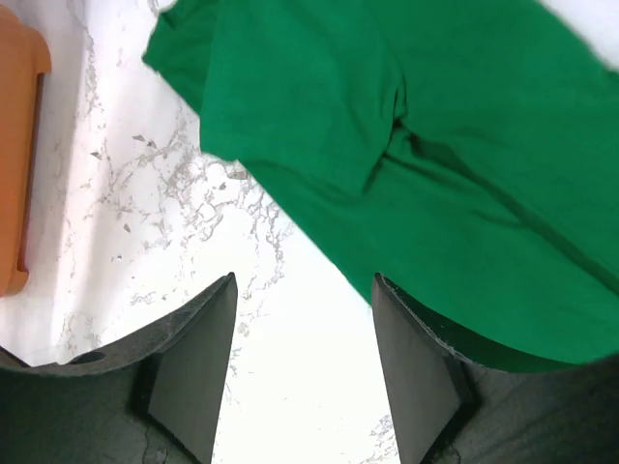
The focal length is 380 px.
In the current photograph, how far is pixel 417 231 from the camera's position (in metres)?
0.259

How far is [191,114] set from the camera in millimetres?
343

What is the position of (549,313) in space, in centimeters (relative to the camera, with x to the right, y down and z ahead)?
(14.8, 4.9, 22.8)

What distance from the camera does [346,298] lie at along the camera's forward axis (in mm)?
290

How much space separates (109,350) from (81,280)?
1.319 feet

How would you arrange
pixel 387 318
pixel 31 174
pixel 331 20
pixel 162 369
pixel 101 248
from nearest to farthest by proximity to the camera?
pixel 162 369, pixel 387 318, pixel 331 20, pixel 101 248, pixel 31 174

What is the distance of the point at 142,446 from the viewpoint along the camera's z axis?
0.069 metres

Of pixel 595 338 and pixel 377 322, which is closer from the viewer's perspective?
pixel 377 322

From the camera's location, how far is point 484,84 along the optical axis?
239mm

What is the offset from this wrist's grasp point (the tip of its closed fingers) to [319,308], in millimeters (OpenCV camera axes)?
(11, 40, 151)

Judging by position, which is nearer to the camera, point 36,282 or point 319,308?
point 319,308

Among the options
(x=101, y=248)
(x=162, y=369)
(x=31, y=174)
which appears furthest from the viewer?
(x=31, y=174)

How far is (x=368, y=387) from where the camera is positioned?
0.287 m

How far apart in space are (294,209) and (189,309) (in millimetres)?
194

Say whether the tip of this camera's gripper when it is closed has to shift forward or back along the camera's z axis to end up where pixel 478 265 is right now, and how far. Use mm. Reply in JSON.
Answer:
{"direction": "forward", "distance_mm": 95}

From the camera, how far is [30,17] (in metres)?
0.433

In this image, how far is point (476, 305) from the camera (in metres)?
0.244

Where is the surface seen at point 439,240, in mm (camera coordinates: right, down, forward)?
(89, 5, 254)

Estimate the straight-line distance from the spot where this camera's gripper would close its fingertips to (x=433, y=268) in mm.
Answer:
138

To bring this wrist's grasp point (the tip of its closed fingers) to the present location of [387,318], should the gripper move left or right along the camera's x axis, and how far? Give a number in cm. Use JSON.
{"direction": "right", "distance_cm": 2.8}

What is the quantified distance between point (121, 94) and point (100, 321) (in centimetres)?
24.3

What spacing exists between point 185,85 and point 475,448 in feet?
1.138

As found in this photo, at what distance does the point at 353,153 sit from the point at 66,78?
0.349m

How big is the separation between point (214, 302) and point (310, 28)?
0.794 feet

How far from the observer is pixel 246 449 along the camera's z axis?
0.339 metres

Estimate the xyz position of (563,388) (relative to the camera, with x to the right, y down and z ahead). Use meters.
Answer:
(0.030, 0.018, 0.044)

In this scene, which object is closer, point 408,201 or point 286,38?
point 408,201
